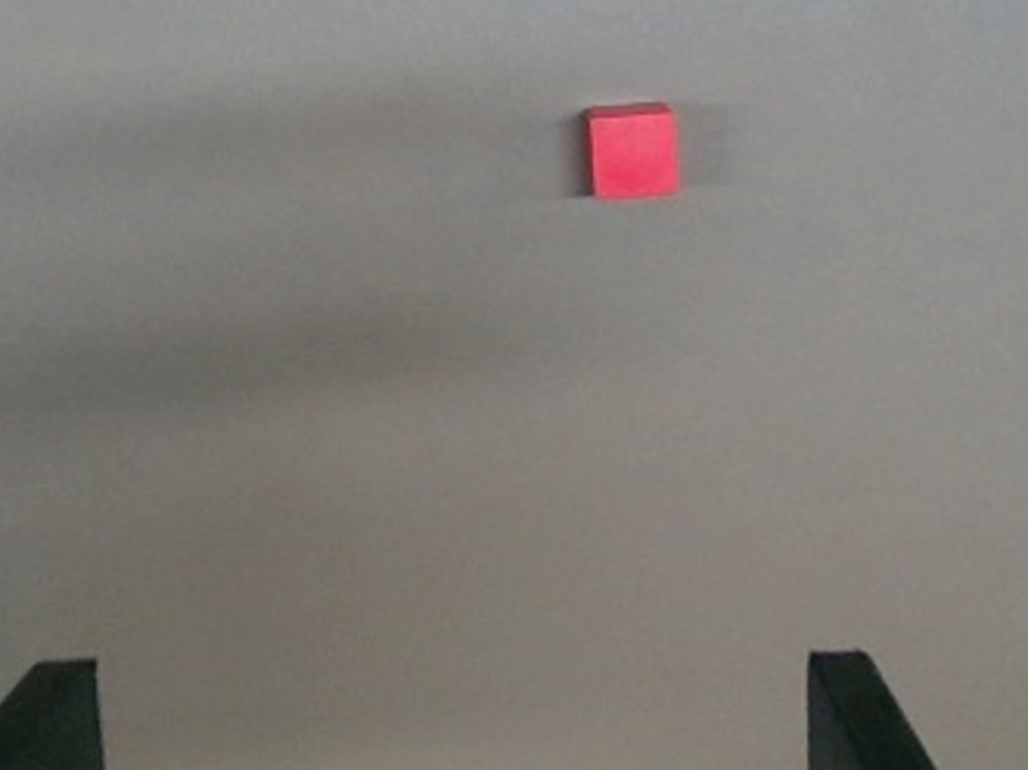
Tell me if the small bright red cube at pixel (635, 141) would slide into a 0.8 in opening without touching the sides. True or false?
False
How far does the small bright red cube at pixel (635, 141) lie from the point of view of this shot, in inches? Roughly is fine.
Estimated at 20 in.
